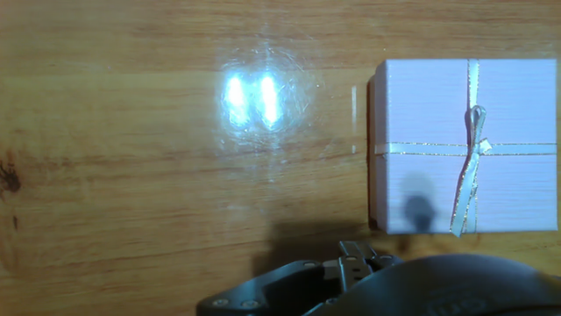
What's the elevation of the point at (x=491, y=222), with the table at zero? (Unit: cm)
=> approximately 7.7 centimetres
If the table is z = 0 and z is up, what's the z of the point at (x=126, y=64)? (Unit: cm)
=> approximately 0.0 centimetres
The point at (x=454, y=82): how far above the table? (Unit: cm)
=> approximately 7.7 centimetres
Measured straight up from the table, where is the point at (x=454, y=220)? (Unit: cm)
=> approximately 7.7 centimetres
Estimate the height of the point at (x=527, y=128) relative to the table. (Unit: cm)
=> approximately 7.9 centimetres
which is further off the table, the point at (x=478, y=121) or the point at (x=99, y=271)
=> the point at (x=478, y=121)
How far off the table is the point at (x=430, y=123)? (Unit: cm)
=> approximately 7.6 centimetres
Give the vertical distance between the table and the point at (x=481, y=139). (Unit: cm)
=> approximately 7.9 centimetres
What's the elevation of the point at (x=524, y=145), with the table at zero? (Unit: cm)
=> approximately 7.9 centimetres
